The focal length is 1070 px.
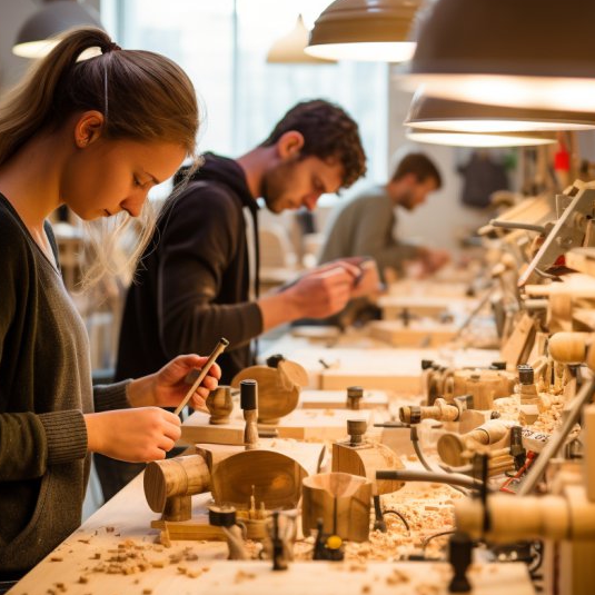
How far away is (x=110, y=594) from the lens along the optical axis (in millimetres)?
1504

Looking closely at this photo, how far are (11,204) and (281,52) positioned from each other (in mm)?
3589

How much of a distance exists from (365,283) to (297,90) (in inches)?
290

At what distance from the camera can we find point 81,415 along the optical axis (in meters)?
1.75

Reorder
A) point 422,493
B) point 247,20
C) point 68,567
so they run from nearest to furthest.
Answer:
point 68,567 < point 422,493 < point 247,20

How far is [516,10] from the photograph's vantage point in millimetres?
1086

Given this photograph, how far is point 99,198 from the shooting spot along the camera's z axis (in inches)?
75.1

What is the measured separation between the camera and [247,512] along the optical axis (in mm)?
1799

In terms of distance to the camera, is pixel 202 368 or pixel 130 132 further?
pixel 202 368

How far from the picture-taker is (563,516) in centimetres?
130

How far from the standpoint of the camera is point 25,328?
174 cm

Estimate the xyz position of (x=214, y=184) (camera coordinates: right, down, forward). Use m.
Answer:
(-0.25, -0.33, 3.14)

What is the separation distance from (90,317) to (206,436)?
6.17 meters

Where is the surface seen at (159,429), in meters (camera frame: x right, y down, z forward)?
(-0.24, 0.23, 1.83)

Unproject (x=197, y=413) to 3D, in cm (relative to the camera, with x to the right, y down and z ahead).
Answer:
(-24, 28, 259)

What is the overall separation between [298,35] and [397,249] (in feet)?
7.17

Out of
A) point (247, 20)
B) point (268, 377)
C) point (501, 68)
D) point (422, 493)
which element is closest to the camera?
point (501, 68)

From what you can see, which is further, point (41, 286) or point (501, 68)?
point (41, 286)

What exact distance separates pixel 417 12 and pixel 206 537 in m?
1.34

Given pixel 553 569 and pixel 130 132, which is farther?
pixel 130 132

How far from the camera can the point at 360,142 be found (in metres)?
3.45

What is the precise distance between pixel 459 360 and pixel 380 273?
11.0ft

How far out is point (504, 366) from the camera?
111 inches
